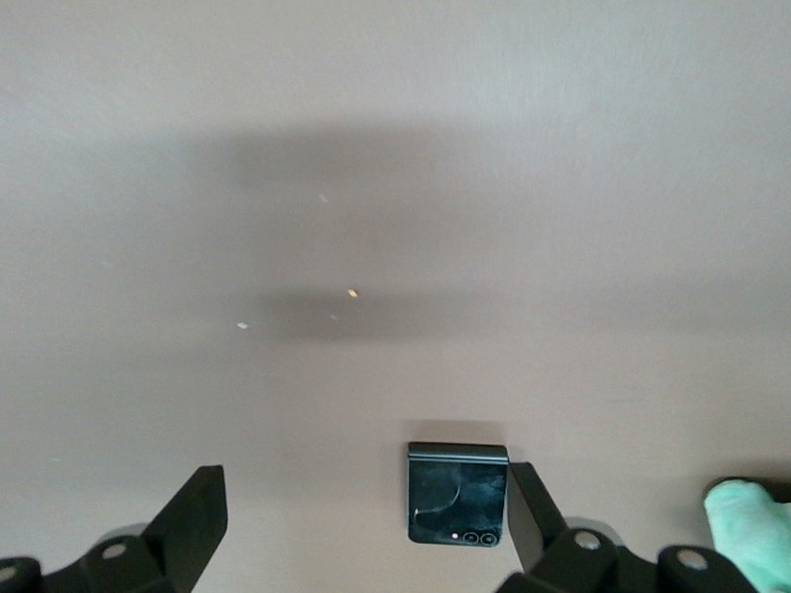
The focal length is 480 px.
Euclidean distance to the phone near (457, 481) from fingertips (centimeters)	20.2
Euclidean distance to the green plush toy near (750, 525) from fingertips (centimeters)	29.1
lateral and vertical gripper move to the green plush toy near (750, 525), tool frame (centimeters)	24.0 right, then 10.3 down
